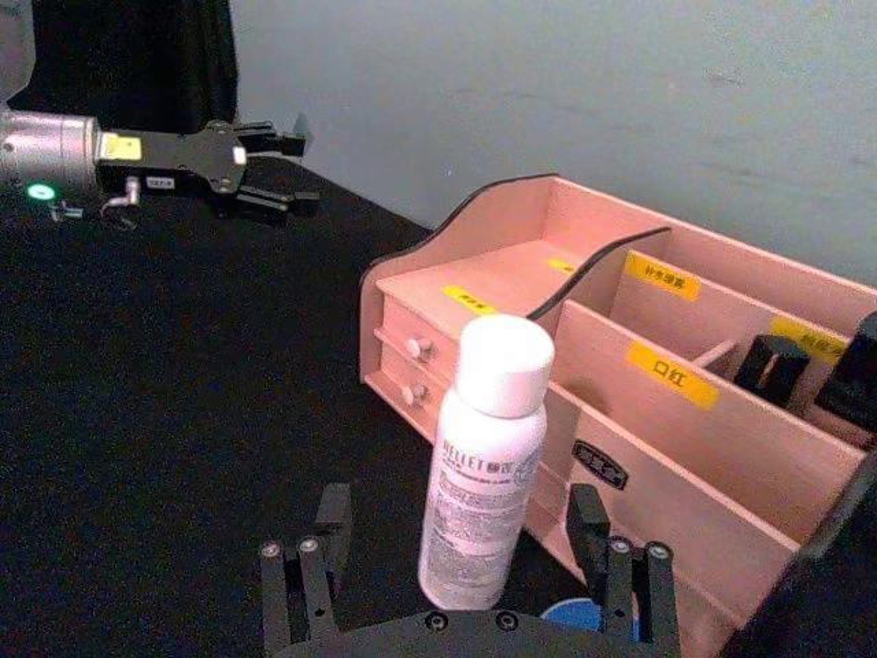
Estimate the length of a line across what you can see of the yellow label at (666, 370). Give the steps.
Actual size ≈ 5.0 cm
Opposite edges: (630, 348), (716, 401)
Size in pixels = √((716 − 630)² + (401 − 348)²) = 101 px
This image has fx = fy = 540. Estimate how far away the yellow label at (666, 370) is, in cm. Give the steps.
Depth = focal length × actual size / size in pixels = 540 × 5.0 / 101 = 26.7 cm
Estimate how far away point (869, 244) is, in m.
0.365
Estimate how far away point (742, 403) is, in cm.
25.2
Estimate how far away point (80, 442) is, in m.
0.324
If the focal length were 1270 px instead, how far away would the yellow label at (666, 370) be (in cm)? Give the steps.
Depth = focal length × actual size / size in pixels = 1270 × 5.0 / 101 = 62.9 cm
